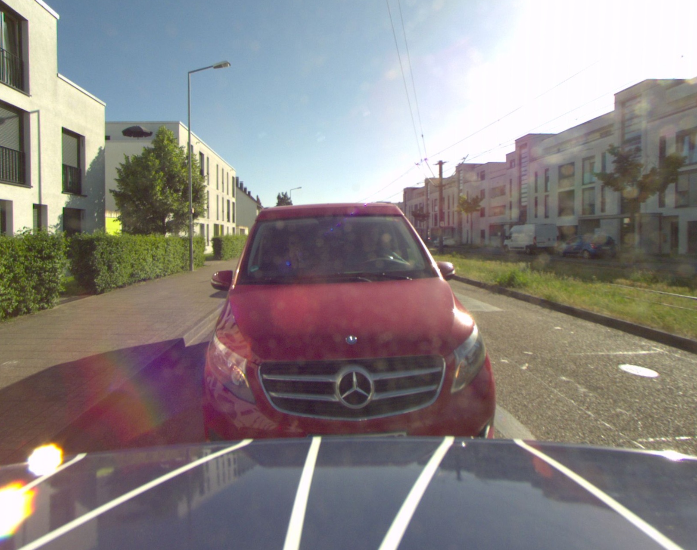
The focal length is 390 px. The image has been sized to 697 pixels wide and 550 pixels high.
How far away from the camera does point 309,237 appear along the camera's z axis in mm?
3631

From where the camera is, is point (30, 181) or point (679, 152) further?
point (679, 152)

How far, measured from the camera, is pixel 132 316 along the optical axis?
762 cm

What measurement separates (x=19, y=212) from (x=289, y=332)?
12937 millimetres

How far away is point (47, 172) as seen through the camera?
11951 mm

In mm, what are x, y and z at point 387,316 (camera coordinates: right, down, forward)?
(237, 270, 2669)

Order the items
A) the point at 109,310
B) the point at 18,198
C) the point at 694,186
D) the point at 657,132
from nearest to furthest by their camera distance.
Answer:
the point at 109,310 → the point at 18,198 → the point at 694,186 → the point at 657,132

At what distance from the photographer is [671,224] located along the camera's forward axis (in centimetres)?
3107

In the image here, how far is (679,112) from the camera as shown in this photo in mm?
28109

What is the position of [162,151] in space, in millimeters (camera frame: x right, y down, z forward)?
(-8366, -5486, 16404)

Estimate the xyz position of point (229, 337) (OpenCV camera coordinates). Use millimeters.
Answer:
(-772, 394, 2493)

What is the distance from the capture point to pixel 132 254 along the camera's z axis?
1085 centimetres

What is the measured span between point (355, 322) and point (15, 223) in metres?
13.0

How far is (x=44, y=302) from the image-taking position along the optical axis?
23.6ft

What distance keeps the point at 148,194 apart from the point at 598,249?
1034 inches

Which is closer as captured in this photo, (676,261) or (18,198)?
(18,198)

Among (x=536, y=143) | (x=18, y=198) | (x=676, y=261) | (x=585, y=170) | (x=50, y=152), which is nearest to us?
(x=18, y=198)

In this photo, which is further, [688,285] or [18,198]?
[688,285]

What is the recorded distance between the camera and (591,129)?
126 feet

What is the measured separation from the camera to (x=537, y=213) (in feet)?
149

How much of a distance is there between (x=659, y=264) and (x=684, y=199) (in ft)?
34.2

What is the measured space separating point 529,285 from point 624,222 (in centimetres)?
3050

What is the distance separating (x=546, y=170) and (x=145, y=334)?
151ft
